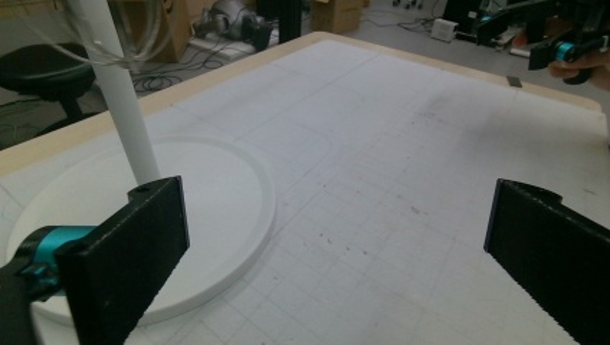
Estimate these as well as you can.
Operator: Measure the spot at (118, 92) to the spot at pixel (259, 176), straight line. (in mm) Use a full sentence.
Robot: The spot at (118, 92) and the spot at pixel (259, 176) sit about 141mm from each other.
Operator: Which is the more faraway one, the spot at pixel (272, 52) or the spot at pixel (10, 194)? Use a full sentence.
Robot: Given the spot at pixel (272, 52) and the spot at pixel (10, 194), the farther one from the lens is the spot at pixel (272, 52).
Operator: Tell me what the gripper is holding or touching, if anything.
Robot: The gripper's jaws are open and it isn't holding anything.
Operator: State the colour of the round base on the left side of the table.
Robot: White
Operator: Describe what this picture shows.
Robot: Two black gripper jaws are spread open above a white-topped table with a light wooden edge, with a round white base and upright post on the left and a stool, boxes and cables in the background.
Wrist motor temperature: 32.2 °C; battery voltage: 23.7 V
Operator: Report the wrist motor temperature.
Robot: The wrist motor temperature is 32.2 °C.
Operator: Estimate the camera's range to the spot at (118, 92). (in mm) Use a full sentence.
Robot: Seen from the camera, the spot at (118, 92) lies at a depth of 200mm.
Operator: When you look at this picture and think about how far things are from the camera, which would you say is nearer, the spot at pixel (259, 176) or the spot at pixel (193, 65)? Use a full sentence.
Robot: Measured from the camera, the closer of the spot at pixel (259, 176) and the spot at pixel (193, 65) is the spot at pixel (259, 176).
